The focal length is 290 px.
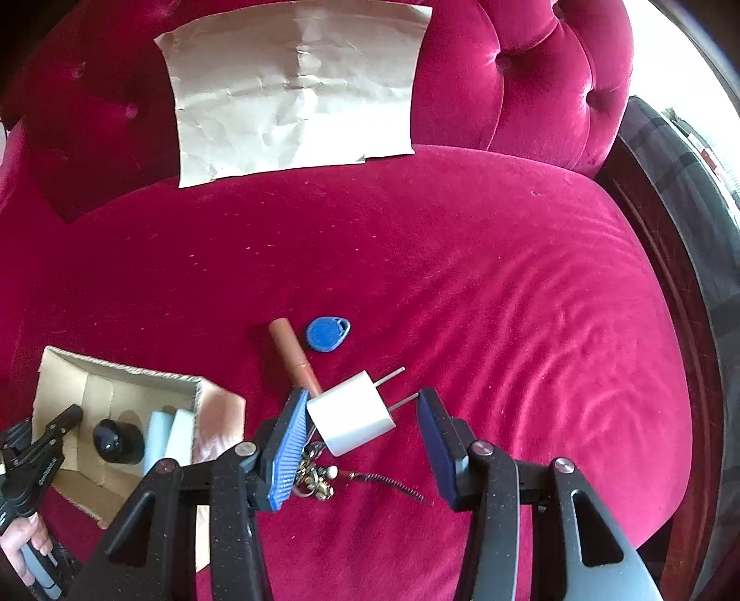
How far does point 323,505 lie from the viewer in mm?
168

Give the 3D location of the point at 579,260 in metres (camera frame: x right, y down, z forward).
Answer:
(0.248, -0.069, 0.256)

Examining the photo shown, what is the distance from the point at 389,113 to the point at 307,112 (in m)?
0.104

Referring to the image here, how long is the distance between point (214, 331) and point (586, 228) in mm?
447

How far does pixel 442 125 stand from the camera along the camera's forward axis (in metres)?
0.315

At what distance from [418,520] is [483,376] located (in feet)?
0.401

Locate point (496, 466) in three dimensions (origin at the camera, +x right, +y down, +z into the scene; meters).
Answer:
(0.035, 0.039, 0.062)

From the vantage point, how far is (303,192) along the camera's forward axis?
277 mm

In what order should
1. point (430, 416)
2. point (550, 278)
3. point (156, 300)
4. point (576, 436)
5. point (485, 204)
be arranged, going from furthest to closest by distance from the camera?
1. point (485, 204)
2. point (550, 278)
3. point (156, 300)
4. point (576, 436)
5. point (430, 416)

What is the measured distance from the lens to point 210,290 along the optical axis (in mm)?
229

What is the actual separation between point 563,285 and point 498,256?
0.081 m

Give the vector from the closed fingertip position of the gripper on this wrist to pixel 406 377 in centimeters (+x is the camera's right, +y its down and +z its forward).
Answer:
(2.8, 0.6, 7.7)

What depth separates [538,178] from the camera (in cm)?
31.1

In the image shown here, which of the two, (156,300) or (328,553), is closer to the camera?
(328,553)

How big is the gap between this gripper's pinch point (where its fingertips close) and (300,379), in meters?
0.078

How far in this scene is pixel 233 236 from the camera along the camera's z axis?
0.253 meters

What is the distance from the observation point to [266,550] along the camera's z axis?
148 mm

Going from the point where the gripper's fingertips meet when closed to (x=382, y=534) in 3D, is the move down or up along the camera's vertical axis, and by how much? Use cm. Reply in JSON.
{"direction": "down", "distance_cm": 11.7}

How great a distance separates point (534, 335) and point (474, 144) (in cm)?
30.2

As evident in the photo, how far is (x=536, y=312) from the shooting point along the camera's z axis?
230 millimetres

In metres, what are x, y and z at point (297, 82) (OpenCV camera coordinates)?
(-0.084, -0.287, 0.245)

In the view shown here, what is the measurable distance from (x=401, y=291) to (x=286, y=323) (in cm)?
9.6

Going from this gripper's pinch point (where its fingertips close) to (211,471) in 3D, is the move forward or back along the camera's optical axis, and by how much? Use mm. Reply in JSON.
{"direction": "back", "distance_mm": 70}

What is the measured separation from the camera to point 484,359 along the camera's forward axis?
0.213 m

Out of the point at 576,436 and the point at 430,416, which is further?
the point at 576,436

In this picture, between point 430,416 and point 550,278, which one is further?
point 550,278

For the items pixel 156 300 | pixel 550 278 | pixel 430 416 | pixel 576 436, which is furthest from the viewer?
pixel 550 278
